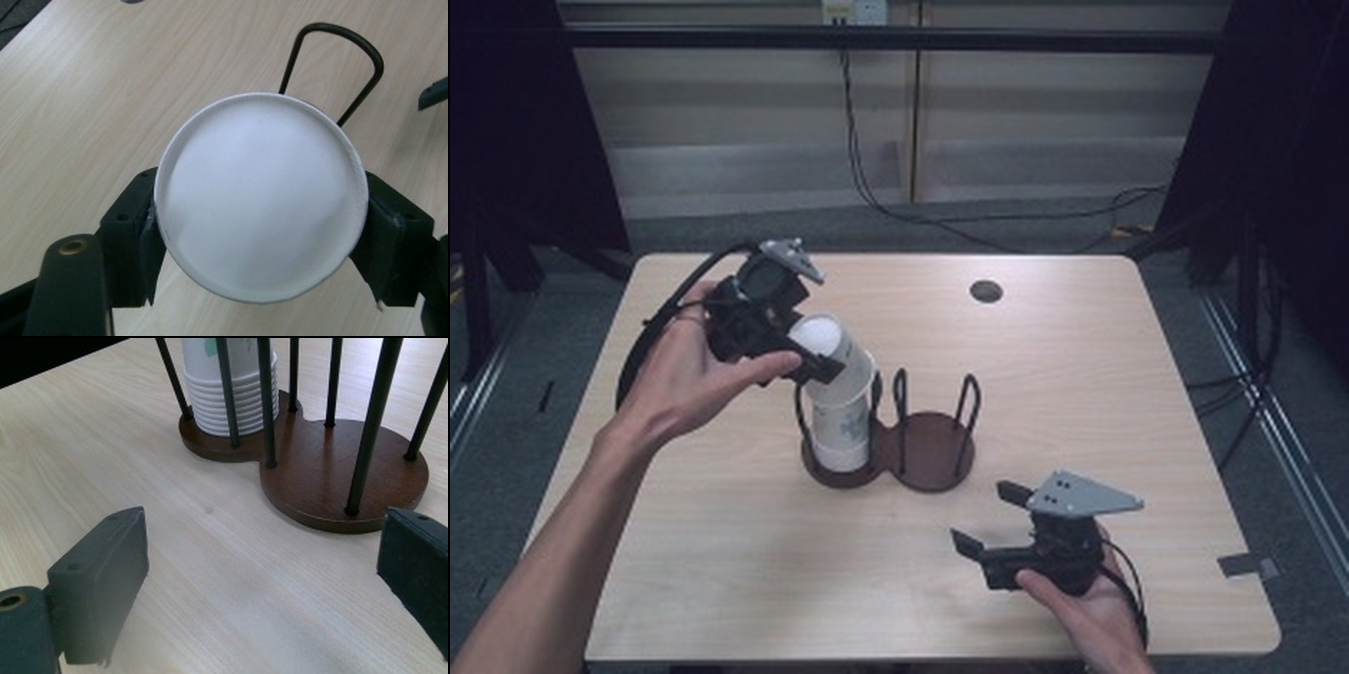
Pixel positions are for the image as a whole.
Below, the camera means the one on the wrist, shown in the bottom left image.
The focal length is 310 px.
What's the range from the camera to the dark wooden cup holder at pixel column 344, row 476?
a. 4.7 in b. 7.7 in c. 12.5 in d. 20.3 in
b
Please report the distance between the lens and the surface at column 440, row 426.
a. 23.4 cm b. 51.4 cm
a
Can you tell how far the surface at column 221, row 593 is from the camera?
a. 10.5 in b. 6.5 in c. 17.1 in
b
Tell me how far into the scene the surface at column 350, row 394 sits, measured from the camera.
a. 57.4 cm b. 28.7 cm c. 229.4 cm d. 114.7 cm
b
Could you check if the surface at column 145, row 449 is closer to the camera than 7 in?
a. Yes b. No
b
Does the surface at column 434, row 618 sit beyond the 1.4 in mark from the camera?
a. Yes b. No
a
